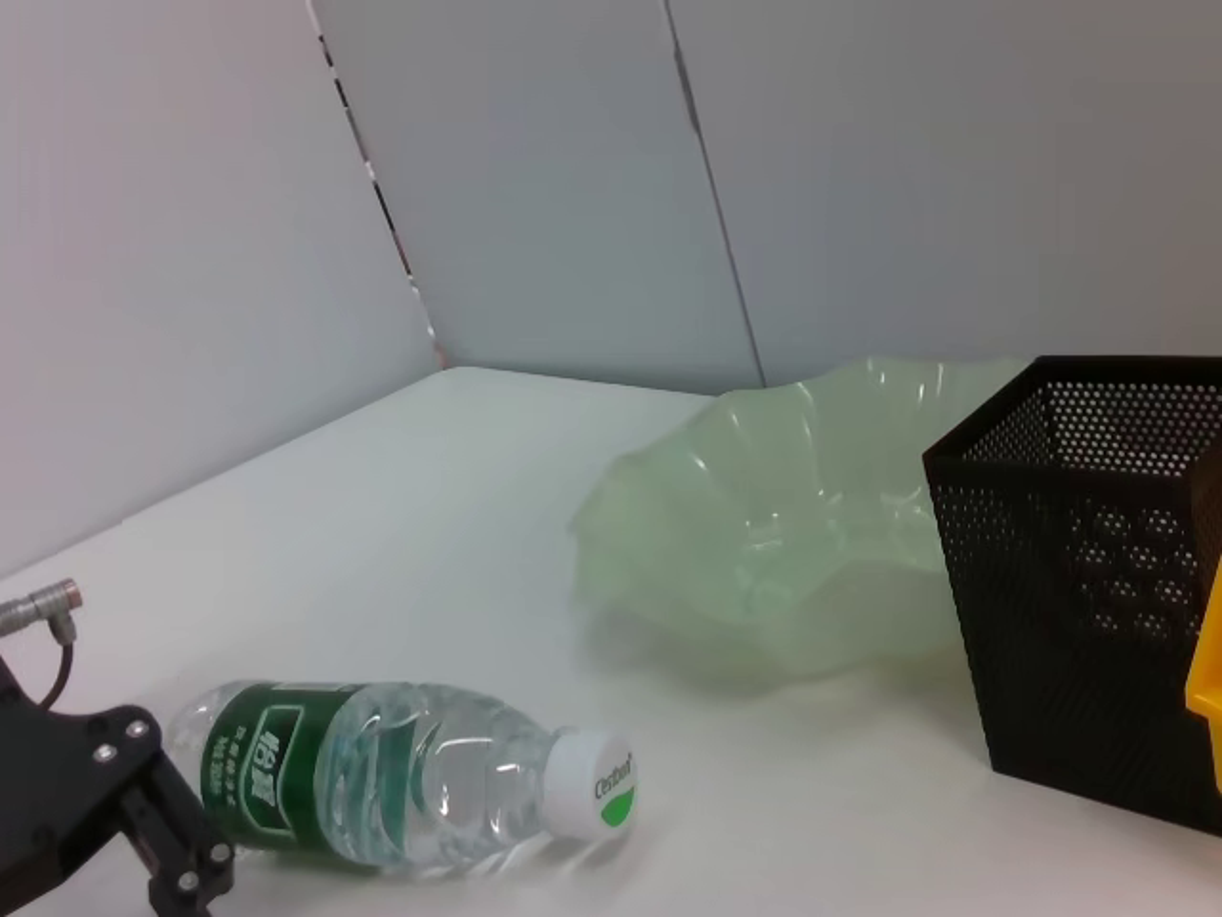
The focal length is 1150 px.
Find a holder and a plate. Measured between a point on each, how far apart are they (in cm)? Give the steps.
Holder: at (1091, 591), depth ≈ 30.3 cm
Plate: at (804, 554), depth ≈ 52.0 cm
Difference in the image plane ≈ 4.1 cm
Depth difference = 52.0 - 30.3 = 21.7 cm
Total distance = √(difference in the image plane² + depth difference²) = √(4.1² + 21.7²) = 22.1 cm
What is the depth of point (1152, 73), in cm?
46.4
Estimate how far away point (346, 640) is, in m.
0.578
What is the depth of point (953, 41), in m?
0.522
